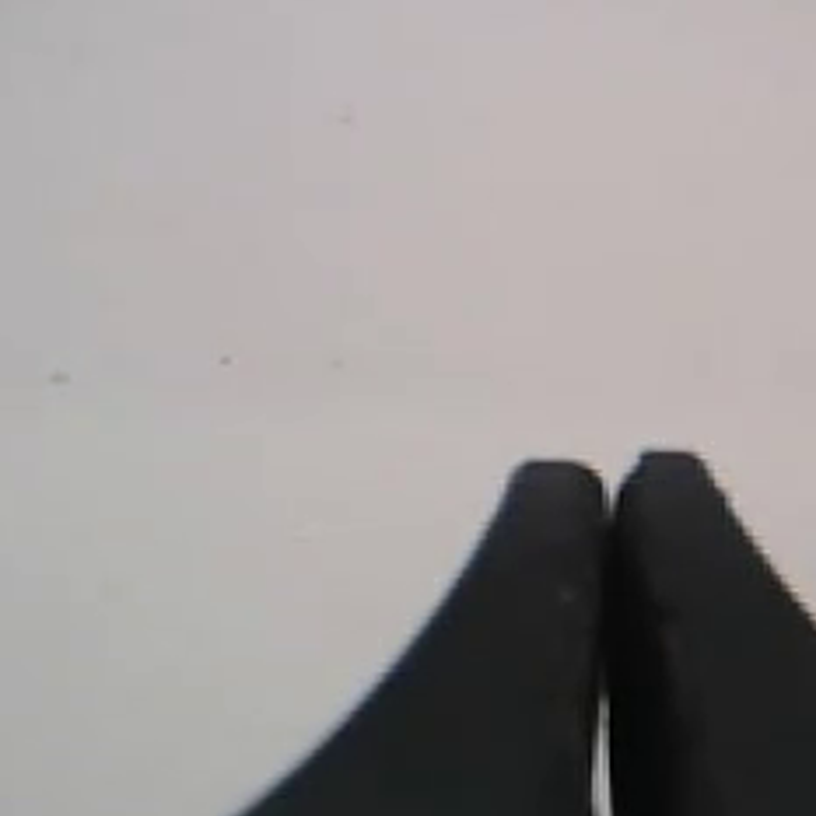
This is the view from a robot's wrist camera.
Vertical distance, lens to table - 28 centimeters
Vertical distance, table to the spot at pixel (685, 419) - 0 centimeters
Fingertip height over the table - 19 centimeters
